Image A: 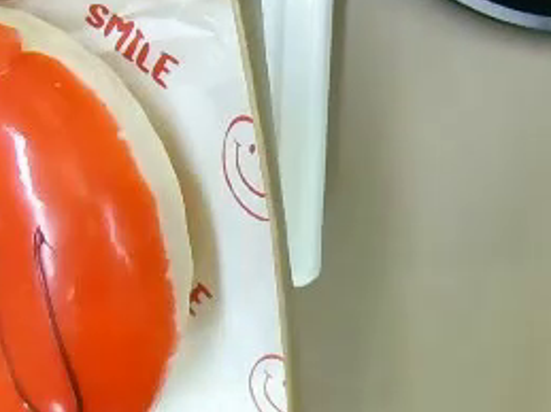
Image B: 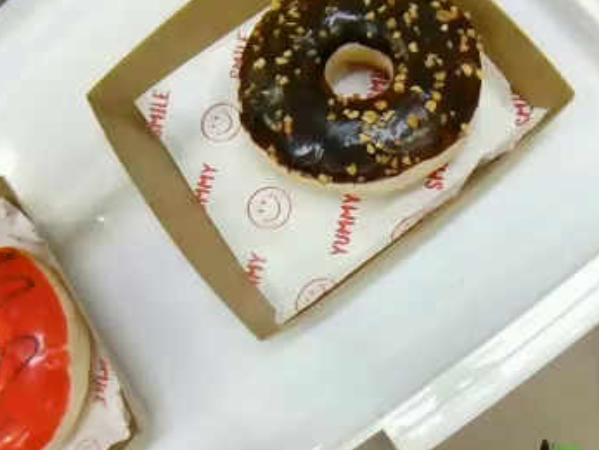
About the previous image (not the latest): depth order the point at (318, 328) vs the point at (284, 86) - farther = the point at (318, 328)
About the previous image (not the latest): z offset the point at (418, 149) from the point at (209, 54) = 0.090 m
